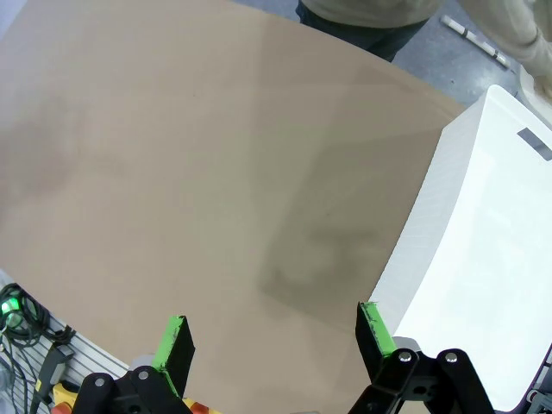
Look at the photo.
The depth of the surface at (463, 79) is 112.9 centimetres.
The surface at (9, 260) lies at roughly 52.6 centimetres from the camera.
The distance between the lens and the surface at (524, 150) is 31.7 centimetres.
Seen from the camera, the surface at (144, 300) lies at a depth of 45.2 centimetres.
Of the surface at (124, 271) and the surface at (455, 167), the camera is farther from the surface at (124, 271).
Measured from the camera, the surface at (254, 386) is 41.6 centimetres away.
